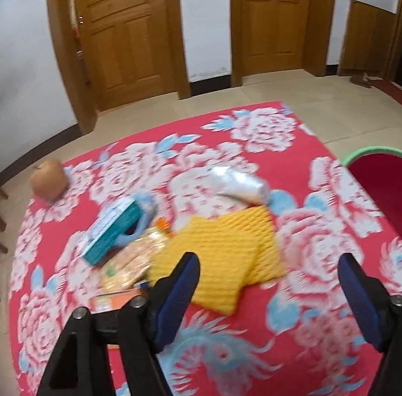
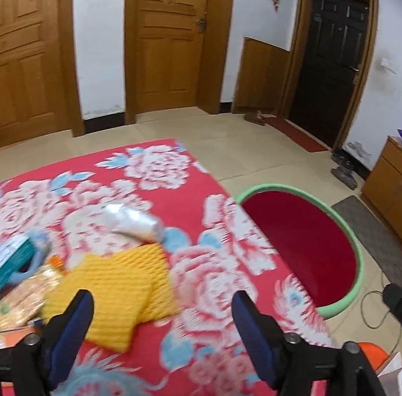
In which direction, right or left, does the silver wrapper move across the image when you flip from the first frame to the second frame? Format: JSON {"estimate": "left"}
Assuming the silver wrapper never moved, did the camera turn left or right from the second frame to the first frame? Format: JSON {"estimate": "left"}
